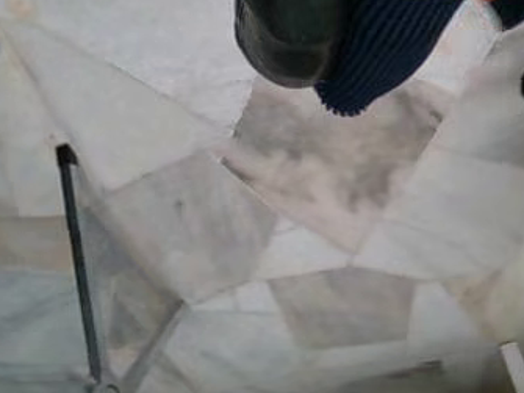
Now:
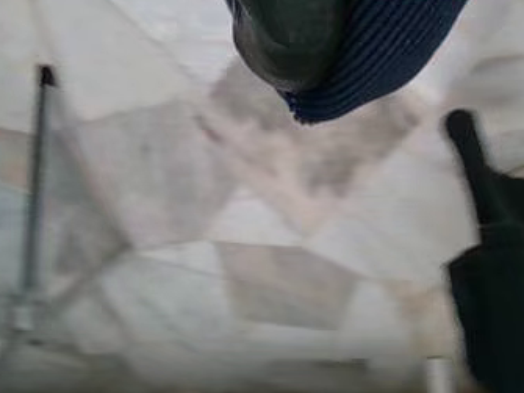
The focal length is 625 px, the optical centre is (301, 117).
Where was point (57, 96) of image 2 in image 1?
[79, 172]
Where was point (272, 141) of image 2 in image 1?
[304, 168]
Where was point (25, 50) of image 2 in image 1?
[39, 134]
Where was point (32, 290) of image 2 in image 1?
[101, 374]
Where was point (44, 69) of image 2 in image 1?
[61, 149]
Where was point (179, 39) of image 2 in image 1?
[191, 89]
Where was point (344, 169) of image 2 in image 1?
[380, 179]
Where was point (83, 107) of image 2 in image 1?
[108, 177]
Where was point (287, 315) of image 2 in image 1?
[351, 335]
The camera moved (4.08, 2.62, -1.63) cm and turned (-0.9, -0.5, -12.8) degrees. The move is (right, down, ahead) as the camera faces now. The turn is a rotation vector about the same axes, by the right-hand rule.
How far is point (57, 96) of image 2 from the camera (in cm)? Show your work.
Same point in image 1: (79, 172)
Lens distortion: small
Corrected for the turn = (79, 172) rotated by (0.9, 0.5, 12.8) degrees = (80, 112)
Parallax in x = 80 - 57 = 23 px
Pixels from centre = 80 - 301 = -221 px
Depth = (focal length × move right - pixels from centre × move ahead) / parallax = (625 × 4.08 - (-221) × (-1.63)) / 23 = (2550 - 360.23) / 23 = 2189.77 / 23 = 95.2 cm
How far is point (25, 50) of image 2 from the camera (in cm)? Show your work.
Same point in image 1: (39, 134)
Lens distortion: small
Corrected for the turn = (39, 134) rotated by (0.9, 0.5, 12.8) degrees = (49, 67)
Parallax in x = 49 - 25 = 24 px
Pixels from centre = 49 - 301 = -252 px
Depth = (focal length × move right - pixels from centre × move ahead) / parallax = (625 × 4.08 - (-252) × (-1.63)) / 24 = (2550 - 410.76) / 24 = 2139.24 / 24 = 89.1 cm
